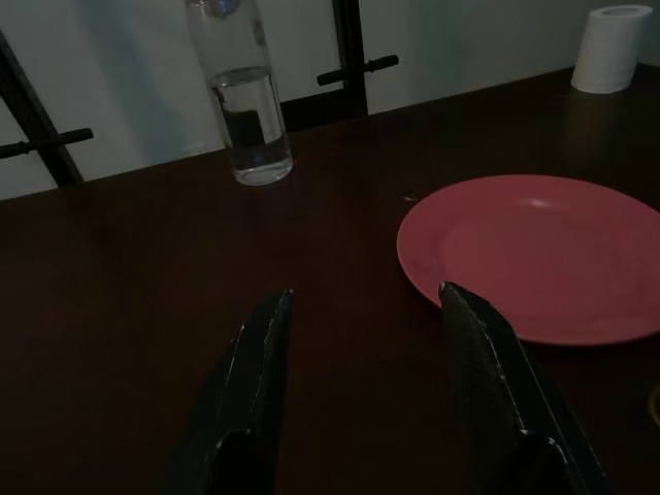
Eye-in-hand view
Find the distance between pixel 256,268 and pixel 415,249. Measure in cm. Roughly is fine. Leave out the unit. 14
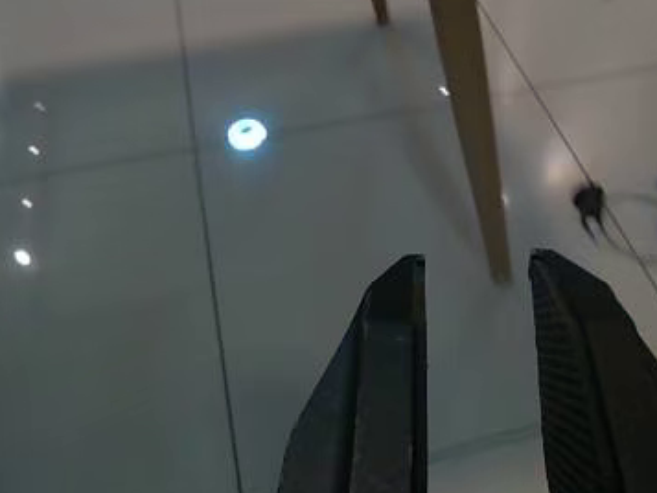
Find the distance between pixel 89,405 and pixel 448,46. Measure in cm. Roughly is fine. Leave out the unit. 57
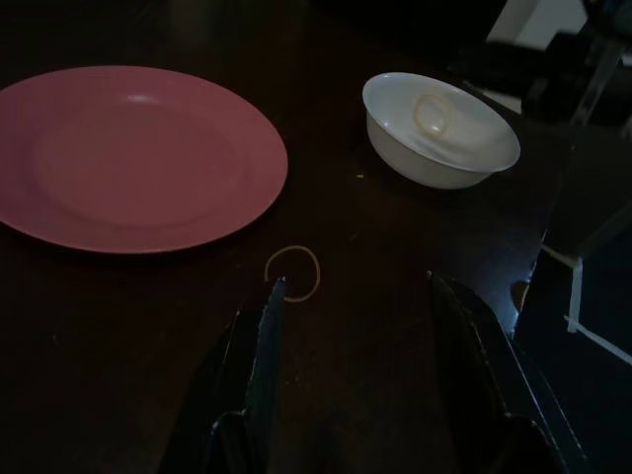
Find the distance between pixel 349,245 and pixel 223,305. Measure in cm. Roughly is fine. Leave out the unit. 10
